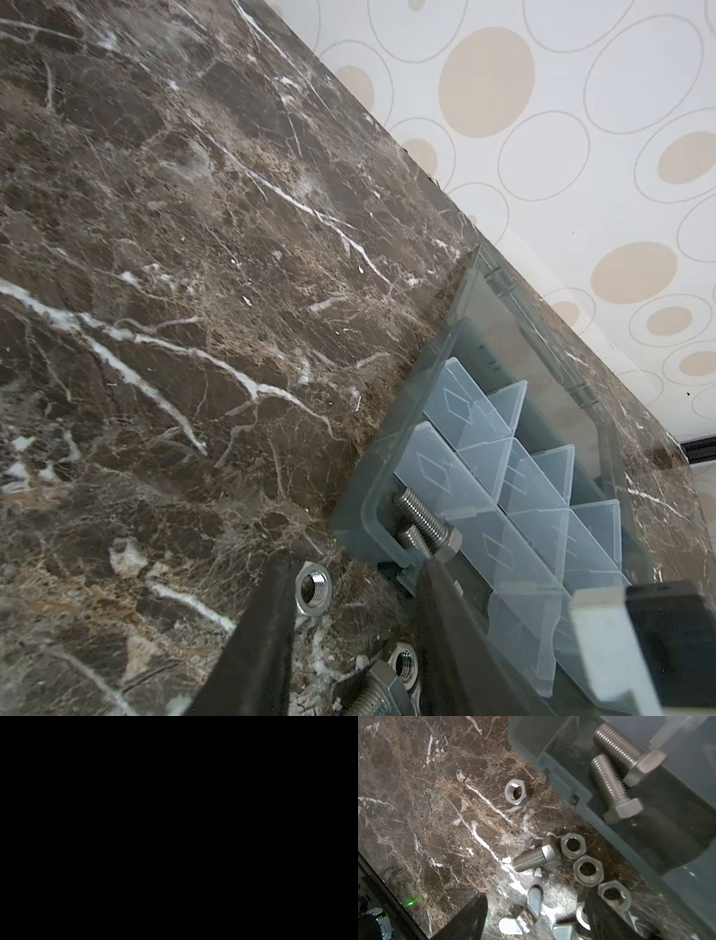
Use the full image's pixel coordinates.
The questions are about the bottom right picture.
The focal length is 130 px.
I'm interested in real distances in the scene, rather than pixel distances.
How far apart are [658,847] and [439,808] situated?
0.823 feet

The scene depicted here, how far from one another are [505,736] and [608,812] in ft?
0.434

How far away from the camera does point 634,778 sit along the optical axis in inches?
3.42

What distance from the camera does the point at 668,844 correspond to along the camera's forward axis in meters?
0.096

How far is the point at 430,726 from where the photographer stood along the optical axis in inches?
7.10

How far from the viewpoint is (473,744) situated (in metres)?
0.156

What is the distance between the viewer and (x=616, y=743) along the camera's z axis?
92mm

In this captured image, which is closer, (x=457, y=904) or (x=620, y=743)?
(x=620, y=743)

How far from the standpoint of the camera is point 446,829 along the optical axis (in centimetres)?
17.5

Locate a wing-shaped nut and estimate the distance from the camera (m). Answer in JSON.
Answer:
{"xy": [524, 911], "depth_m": 0.125}

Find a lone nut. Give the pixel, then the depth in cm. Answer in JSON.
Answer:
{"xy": [515, 792], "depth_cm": 14.0}

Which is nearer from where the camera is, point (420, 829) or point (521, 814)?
point (521, 814)

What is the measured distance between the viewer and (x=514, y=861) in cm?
13.3

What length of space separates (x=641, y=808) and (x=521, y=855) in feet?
0.336

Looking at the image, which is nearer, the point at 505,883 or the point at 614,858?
the point at 614,858

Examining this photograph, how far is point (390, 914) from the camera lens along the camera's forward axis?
211mm

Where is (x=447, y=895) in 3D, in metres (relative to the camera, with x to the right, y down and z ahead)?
(-0.127, 0.091, 0.179)

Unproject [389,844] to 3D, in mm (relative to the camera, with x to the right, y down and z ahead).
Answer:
(-259, 29, 221)

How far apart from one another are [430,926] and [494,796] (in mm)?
215
